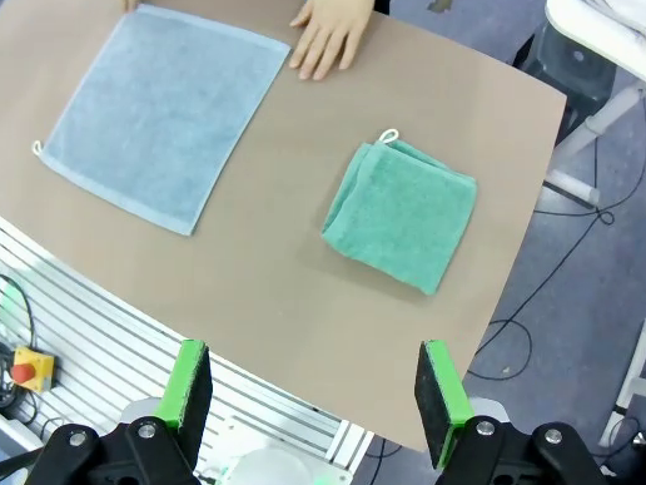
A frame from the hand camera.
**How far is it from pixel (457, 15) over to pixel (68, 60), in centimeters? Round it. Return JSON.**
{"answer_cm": 149}

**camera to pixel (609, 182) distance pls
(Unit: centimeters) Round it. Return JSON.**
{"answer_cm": 147}

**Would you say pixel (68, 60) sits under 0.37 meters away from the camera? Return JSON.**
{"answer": false}

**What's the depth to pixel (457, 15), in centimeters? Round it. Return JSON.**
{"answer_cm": 163}

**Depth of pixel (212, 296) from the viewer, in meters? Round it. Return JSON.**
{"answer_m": 0.64}

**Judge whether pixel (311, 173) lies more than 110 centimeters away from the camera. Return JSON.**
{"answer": false}

